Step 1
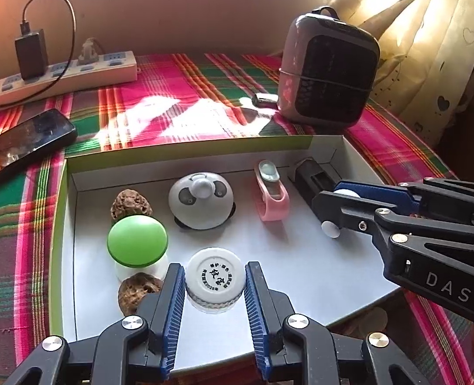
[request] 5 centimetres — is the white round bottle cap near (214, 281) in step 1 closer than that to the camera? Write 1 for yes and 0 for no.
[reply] 0
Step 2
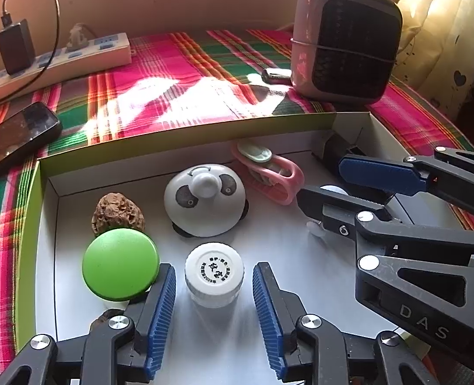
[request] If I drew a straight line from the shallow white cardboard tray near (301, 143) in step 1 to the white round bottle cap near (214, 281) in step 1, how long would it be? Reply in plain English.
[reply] The straight-line distance between the shallow white cardboard tray near (301, 143) in step 1 and the white round bottle cap near (214, 281) in step 1 is 16.1 centimetres.
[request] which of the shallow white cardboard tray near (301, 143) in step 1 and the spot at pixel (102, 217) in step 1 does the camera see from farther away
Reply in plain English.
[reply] Of the shallow white cardboard tray near (301, 143) in step 1 and the spot at pixel (102, 217) in step 1, the more remote from the camera is the shallow white cardboard tray near (301, 143) in step 1.
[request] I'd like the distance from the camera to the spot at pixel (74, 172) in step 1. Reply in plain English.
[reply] The scene depth at the spot at pixel (74, 172) in step 1 is 17.0 centimetres.
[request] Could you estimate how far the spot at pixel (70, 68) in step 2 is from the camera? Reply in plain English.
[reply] From the lens, the spot at pixel (70, 68) in step 2 is about 25.5 centimetres away.
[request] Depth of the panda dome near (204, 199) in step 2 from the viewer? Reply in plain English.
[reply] Relative to the camera, the panda dome near (204, 199) in step 2 sits at a depth of 14.0 centimetres.
